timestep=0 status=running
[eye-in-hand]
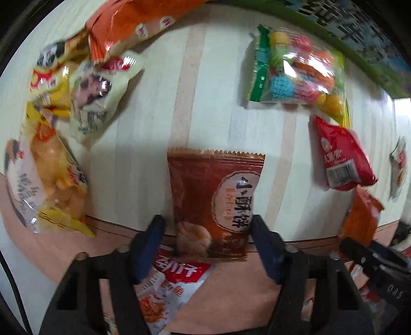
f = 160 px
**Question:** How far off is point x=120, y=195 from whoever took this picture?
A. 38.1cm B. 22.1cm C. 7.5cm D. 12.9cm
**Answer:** D

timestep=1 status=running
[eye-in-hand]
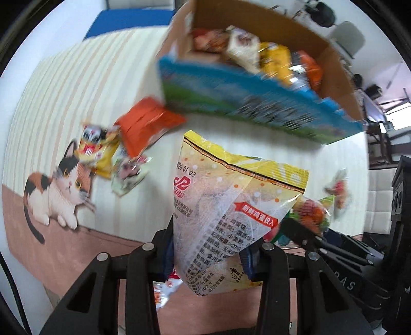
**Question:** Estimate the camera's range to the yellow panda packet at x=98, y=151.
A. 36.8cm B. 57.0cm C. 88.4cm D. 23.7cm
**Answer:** D

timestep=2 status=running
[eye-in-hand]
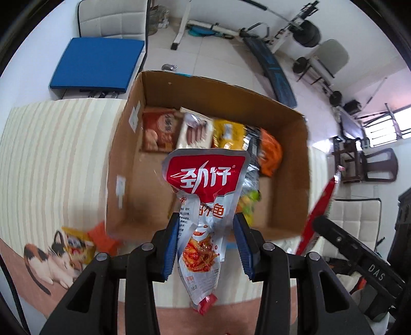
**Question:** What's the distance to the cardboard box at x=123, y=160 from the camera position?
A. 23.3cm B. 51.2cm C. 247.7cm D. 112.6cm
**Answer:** A

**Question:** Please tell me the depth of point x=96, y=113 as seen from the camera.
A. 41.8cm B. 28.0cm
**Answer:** B

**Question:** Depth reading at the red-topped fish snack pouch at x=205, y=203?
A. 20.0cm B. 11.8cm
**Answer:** B

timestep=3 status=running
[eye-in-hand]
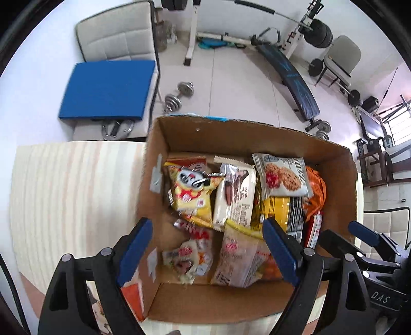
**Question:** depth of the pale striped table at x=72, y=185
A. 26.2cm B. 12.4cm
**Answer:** A

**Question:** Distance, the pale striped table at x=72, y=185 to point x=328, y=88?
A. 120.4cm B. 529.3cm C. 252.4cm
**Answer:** C

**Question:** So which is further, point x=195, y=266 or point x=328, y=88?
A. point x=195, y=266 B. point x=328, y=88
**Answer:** B

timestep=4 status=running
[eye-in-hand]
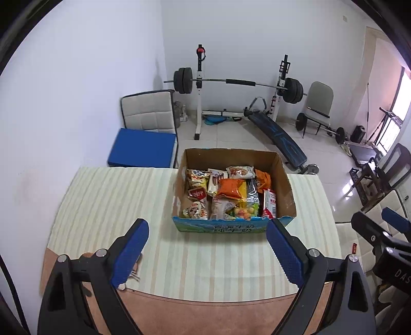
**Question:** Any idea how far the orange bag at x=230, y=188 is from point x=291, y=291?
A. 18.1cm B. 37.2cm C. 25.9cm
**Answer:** B

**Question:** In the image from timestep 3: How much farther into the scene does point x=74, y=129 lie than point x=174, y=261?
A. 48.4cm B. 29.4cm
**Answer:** B

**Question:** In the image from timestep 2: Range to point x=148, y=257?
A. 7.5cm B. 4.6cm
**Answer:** A

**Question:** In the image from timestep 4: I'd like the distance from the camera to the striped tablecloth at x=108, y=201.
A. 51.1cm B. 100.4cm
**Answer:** A

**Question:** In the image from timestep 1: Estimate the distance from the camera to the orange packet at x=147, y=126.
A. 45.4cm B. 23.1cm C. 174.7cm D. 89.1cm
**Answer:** B

